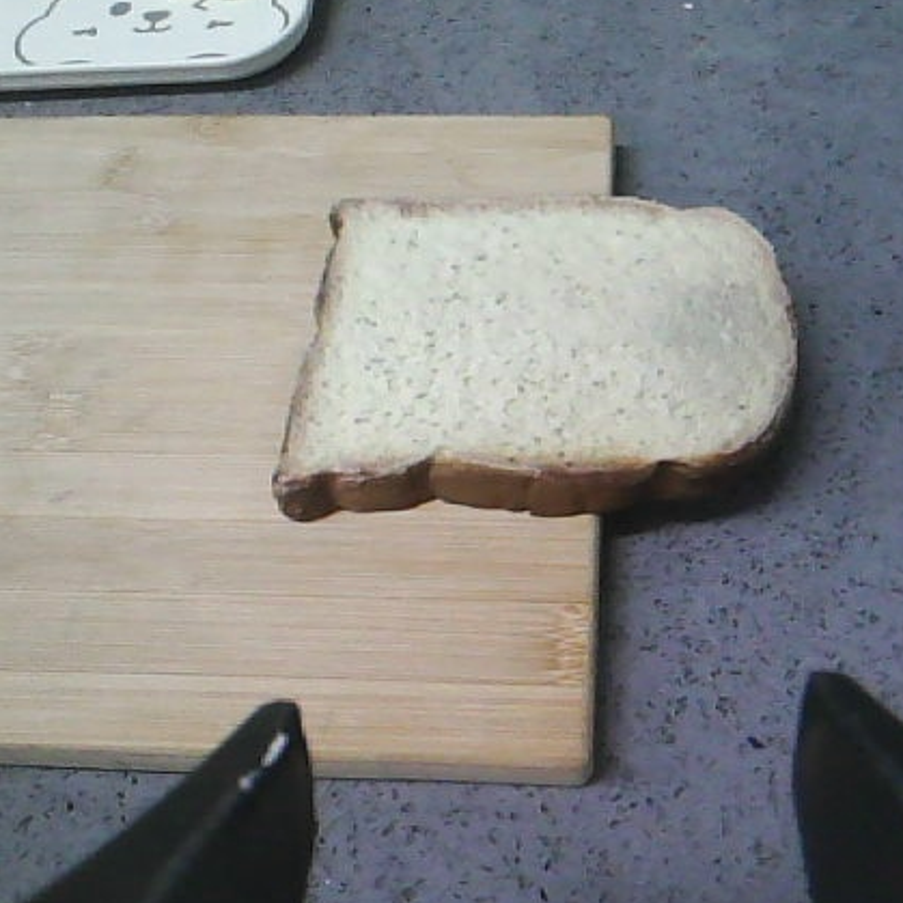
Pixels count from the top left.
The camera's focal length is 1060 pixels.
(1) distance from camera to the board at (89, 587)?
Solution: 0.280 m.
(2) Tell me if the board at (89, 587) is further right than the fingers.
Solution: No.
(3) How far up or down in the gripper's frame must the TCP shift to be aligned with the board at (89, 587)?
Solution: Down: 0.054 m.
